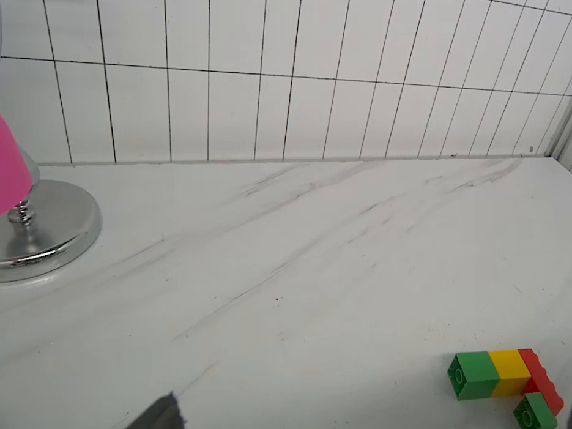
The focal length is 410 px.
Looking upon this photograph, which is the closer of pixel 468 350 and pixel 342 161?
pixel 468 350

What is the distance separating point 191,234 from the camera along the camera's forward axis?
55.4 cm

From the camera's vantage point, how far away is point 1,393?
399 mm

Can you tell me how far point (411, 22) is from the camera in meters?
0.620

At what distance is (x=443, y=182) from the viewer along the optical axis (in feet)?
2.355

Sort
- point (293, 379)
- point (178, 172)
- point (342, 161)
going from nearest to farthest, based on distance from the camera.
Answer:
point (293, 379) → point (178, 172) → point (342, 161)

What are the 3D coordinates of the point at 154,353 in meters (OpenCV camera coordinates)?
(-0.119, 0.122, 0.433)

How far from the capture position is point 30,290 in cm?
47.4

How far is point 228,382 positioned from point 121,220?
24.9 cm

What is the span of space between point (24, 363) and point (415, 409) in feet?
1.169

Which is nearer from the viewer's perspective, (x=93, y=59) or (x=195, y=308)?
(x=195, y=308)

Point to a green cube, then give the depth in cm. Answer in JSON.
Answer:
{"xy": [534, 418], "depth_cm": 38.1}

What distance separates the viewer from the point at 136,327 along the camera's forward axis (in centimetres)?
45.1

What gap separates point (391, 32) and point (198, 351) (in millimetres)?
506

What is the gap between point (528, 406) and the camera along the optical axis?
0.386 meters

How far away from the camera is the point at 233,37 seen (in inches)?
23.09

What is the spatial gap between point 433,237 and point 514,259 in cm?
12.7

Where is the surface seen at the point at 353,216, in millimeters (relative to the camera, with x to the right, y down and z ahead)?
(107, 2, 616)
